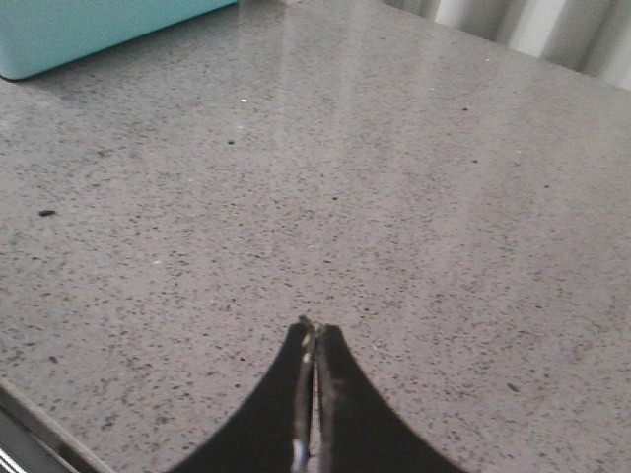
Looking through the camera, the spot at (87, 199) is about 310 millimeters away.
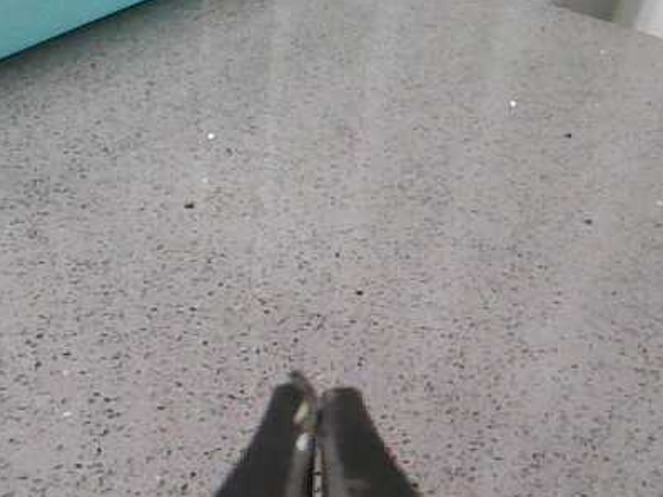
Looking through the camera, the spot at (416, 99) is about 512 millimeters away.
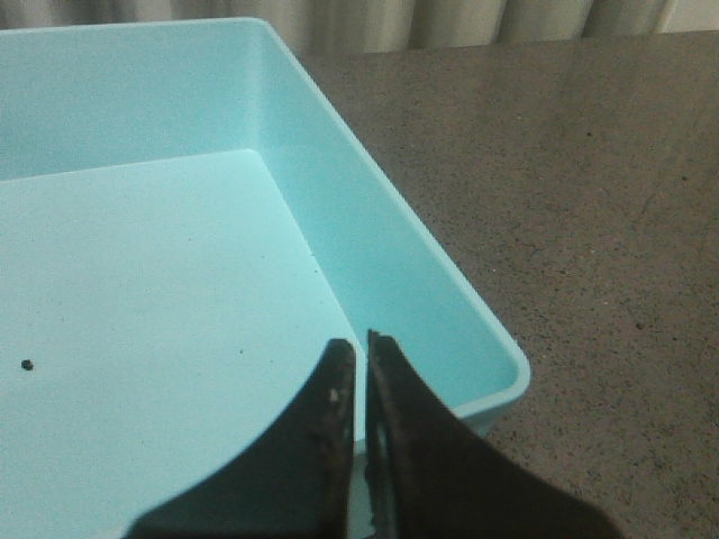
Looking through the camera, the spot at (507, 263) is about 370 millimeters away.
